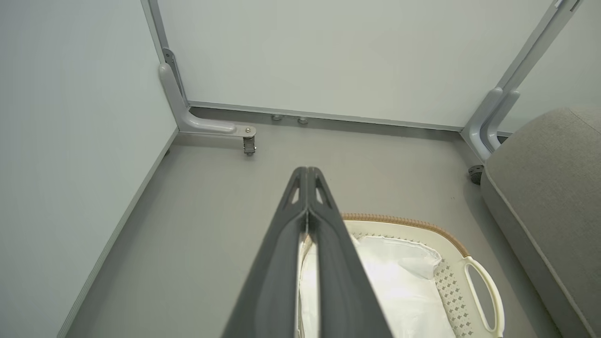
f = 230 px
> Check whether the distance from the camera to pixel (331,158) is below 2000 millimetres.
Yes
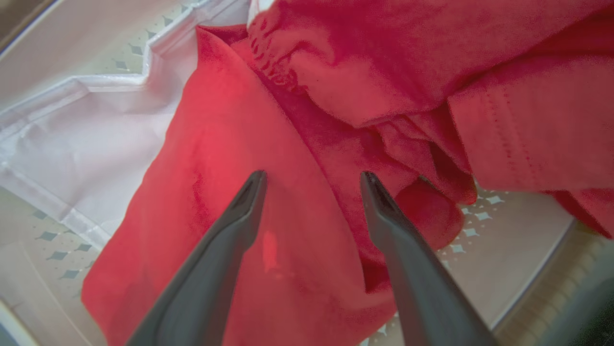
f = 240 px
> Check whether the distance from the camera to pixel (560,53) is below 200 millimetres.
Yes
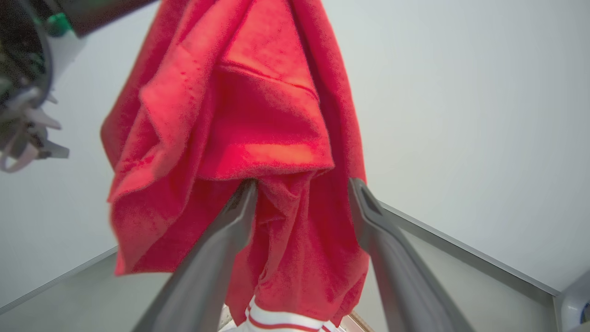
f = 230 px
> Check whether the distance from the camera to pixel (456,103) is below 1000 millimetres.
Yes
